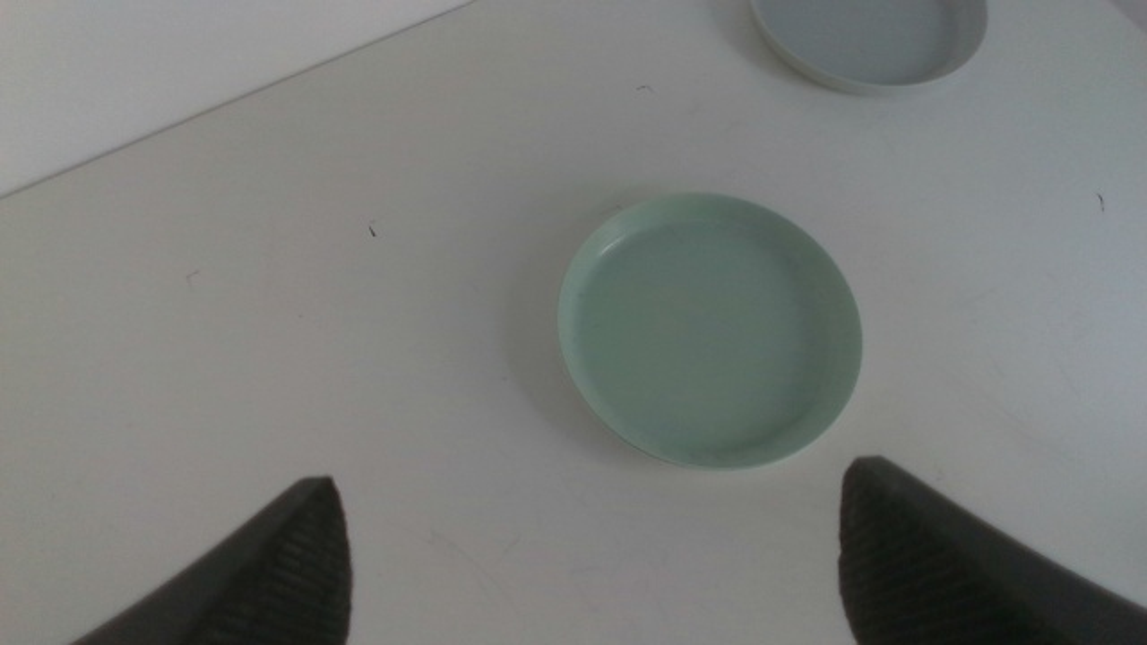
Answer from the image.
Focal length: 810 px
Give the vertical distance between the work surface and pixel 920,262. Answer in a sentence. It's 0.0 centimetres up.
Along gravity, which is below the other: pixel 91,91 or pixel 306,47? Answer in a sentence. Pixel 306,47 is lower.
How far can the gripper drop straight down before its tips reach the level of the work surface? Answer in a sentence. The drop is 34.2 centimetres.
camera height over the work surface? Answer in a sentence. It's 46.0 centimetres up.
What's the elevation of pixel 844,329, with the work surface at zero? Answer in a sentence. Its height is 1.9 centimetres.
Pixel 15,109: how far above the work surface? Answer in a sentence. It's 6.6 centimetres up.
